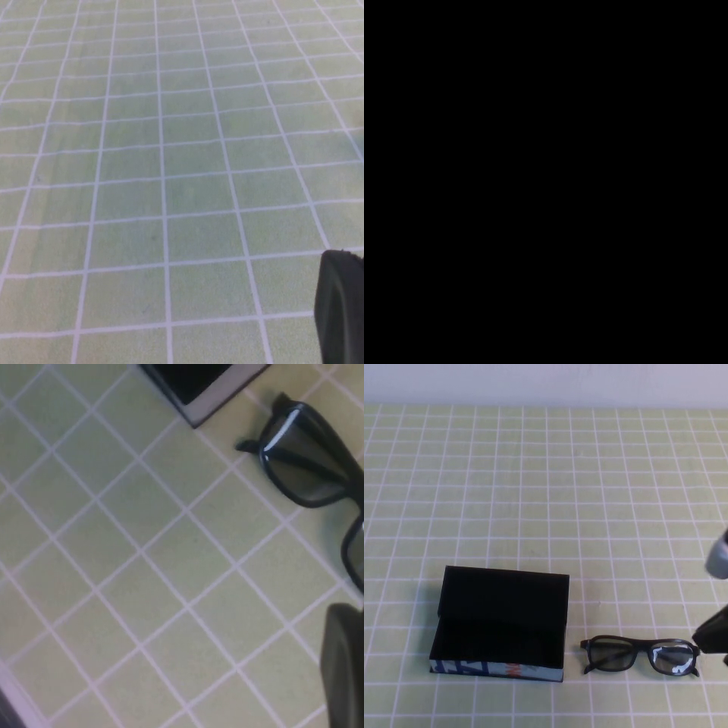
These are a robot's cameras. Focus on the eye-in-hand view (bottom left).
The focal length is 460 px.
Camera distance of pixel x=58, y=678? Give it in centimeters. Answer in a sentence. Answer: The depth of pixel x=58, y=678 is 31.5 centimetres.
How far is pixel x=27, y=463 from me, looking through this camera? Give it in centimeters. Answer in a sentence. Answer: As far as I can tell, pixel x=27, y=463 is 34.1 centimetres from the camera.
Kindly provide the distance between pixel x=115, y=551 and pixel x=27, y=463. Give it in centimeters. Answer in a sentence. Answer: Pixel x=27, y=463 lies at a distance from pixel x=115, y=551 of about 9.4 centimetres.
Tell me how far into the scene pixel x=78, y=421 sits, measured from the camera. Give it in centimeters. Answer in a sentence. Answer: The camera is separated from pixel x=78, y=421 by 33.8 centimetres.
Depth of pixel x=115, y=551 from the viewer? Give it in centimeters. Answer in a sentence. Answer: From where the picture was taken, pixel x=115, y=551 is about 32.0 centimetres away.
